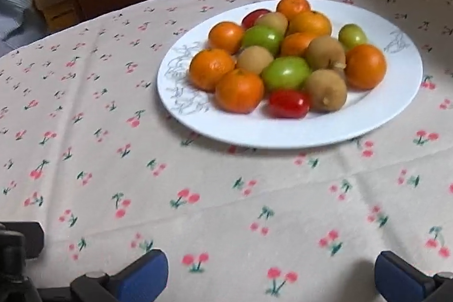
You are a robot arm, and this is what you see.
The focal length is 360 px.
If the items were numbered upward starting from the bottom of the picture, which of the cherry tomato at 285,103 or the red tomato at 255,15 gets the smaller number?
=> The cherry tomato
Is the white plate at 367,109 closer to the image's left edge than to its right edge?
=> No
